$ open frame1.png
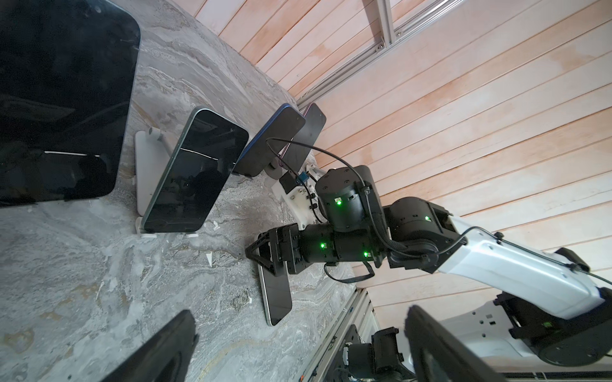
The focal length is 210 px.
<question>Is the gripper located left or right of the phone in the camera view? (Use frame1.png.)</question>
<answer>right</answer>
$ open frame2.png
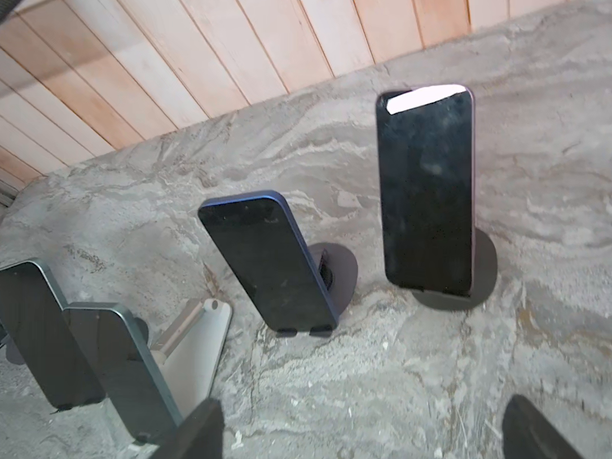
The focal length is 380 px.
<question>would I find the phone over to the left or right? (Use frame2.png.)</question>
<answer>right</answer>
